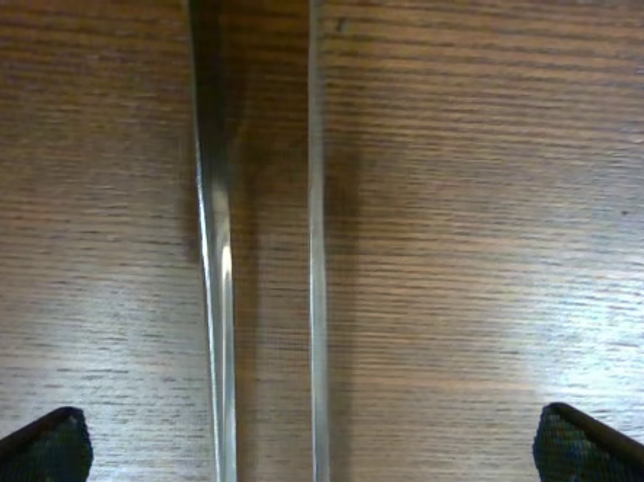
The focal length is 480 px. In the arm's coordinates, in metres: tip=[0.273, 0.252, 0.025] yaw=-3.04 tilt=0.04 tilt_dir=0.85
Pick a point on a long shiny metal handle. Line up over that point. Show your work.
Long shiny metal handle: pixel (213, 166)
Where the gripper would land: (316, 328)
Gap right in the image: about -0.024 m
Gap up in the image: about 0.044 m
Image right, in the arm's axes = (cos(yaw), sin(yaw)) = (cos(-3.04), sin(-3.04)) = (-0.995, -0.101)
Image up, in the arm's axes = (-sin(yaw), cos(yaw)) = (0.101, -0.995)
Move = gap right * image right + gap up * image up = -0.024 * (-0.995, -0.101) + 0.044 * (0.101, -0.995) = (0.028, -0.041) m
Goal = tip + move = (0.273, 0.252) + (0.028, -0.041) = (0.301, 0.211) m
Distance to move = sqrt(0.028^2 + (-0.041)^2) = 0.050 m
Lined up before the move (within 0.02 m)? 0.050 >= 0.02, so no
